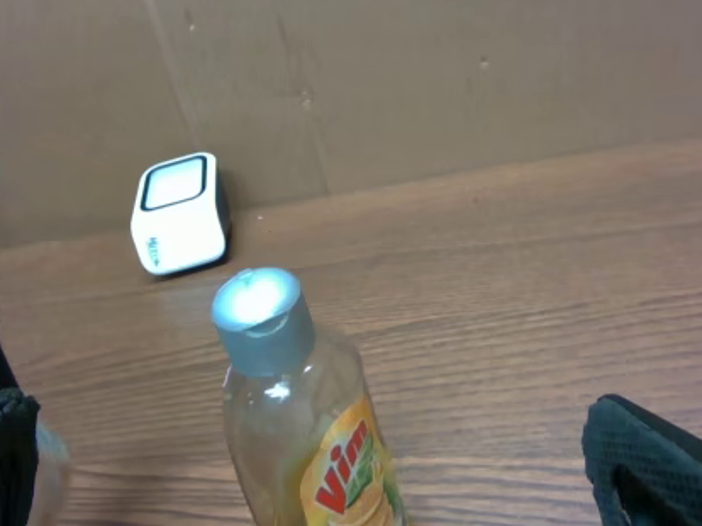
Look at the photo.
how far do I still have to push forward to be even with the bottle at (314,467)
approximately 6.5 cm
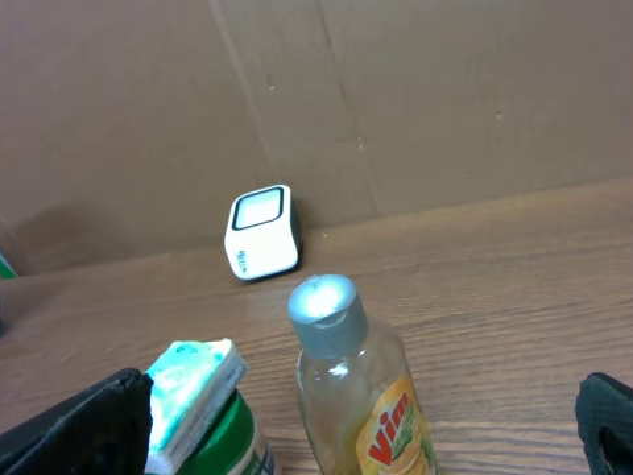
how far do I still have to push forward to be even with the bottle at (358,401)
approximately 6.7 cm
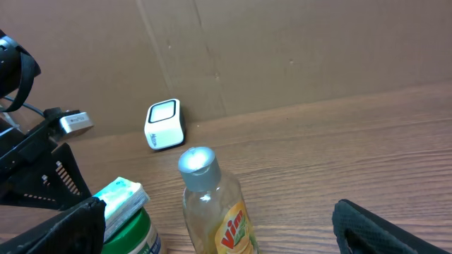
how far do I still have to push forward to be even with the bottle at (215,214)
approximately 6.7 cm
